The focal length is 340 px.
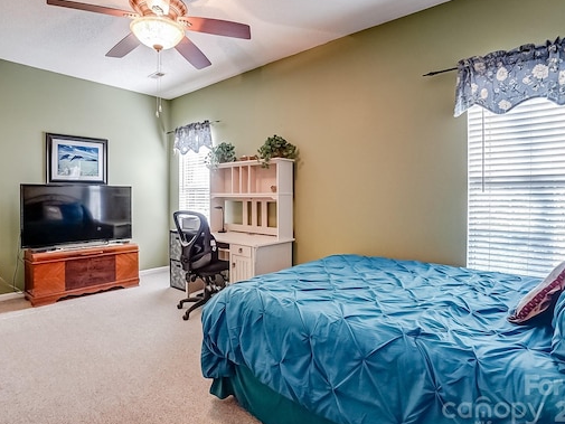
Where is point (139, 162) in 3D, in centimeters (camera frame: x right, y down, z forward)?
(-215, -74, 510)

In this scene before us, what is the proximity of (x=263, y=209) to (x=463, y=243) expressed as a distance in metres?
2.13

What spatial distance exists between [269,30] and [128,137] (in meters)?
2.86

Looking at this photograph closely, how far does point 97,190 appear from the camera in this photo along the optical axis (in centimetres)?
428

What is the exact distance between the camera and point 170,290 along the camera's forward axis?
4.39 metres

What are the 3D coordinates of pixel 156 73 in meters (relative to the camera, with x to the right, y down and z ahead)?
(-1.59, -1.75, 4.24)

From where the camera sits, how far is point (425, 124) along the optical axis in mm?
2794

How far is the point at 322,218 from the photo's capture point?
3.57 m

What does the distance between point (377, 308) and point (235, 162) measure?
2756 mm

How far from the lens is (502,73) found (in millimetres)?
2311

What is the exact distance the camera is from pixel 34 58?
149 inches

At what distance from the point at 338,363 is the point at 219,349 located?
2.55 feet

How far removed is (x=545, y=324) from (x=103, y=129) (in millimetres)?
5091

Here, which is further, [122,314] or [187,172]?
[187,172]

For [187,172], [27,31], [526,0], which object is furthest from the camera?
[187,172]

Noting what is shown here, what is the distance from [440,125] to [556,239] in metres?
1.13

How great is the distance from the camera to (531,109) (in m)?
2.35

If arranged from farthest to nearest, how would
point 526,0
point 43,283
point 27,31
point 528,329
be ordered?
point 43,283 → point 27,31 → point 526,0 → point 528,329

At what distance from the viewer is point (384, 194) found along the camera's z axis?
10.1ft

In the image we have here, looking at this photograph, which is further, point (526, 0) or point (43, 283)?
point (43, 283)

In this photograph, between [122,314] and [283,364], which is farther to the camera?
[122,314]

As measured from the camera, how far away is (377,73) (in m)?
3.08

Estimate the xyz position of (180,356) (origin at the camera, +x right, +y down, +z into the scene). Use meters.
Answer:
(-0.78, 1.10, 2.63)
